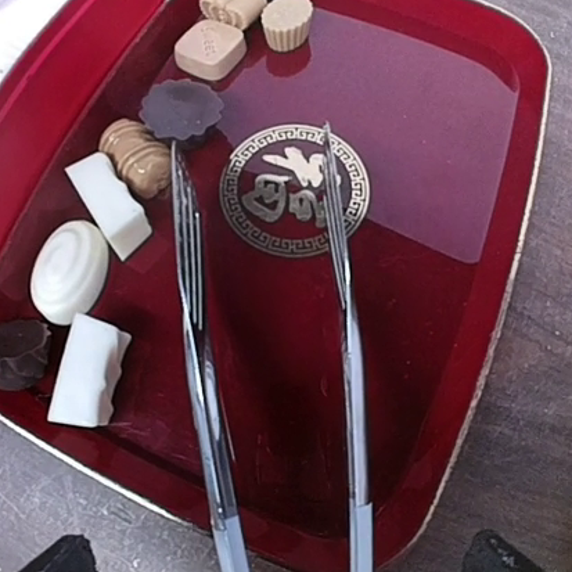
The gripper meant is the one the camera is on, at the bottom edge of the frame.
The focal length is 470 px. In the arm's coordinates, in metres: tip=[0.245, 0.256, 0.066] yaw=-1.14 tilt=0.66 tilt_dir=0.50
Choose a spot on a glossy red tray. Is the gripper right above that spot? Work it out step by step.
Glossy red tray: pixel (424, 75)
Where the gripper would land: (286, 519)
Offset right in the picture ≈ 0.065 m
Offset up in the picture ≈ 0.174 m
Picture right, in the arm's axes = (cos(yaw), sin(yaw)) = (cos(-1.14), sin(-1.14)) = (0.418, -0.909)
Picture up, in the arm's axes = (-sin(yaw), cos(yaw)) = (0.909, 0.418)
Move = offset right × picture right + offset up × picture up = 0.065 × (0.418, -0.909) + 0.174 × (0.909, 0.418) = (0.185, 0.014) m
Target = tip + move = (0.245, 0.256) + (0.185, 0.014) = (0.430, 0.270) m
Distance to move = √(0.185² + 0.014²) = 0.186 m
Lined up (within 0.02 m)? 0.186 ≥ 0.02, so no
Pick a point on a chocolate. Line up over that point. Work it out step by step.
Chocolate: pixel (9, 352)
Where the gripper would land: (286, 519)
Offset right in the picture ≈ -0.087 m
Offset up in the picture ≈ 0.052 m
Picture right, in the arm's axes = (cos(yaw), sin(yaw)) = (cos(-1.14), sin(-1.14)) = (0.418, -0.909)
Picture up, in the arm's axes = (-sin(yaw), cos(yaw)) = (0.909, 0.418)
Move = offset right × picture right + offset up × picture up = -0.087 × (0.418, -0.909) + 0.052 × (0.909, 0.418) = (0.011, 0.101) m
Target = tip + move = (0.245, 0.256) + (0.011, 0.101) = (0.256, 0.357) m
Distance to move = √(0.011² + 0.101²) = 0.102 m
Lined up to begin with (within 0.02 m)? 0.102 ≥ 0.02, so no
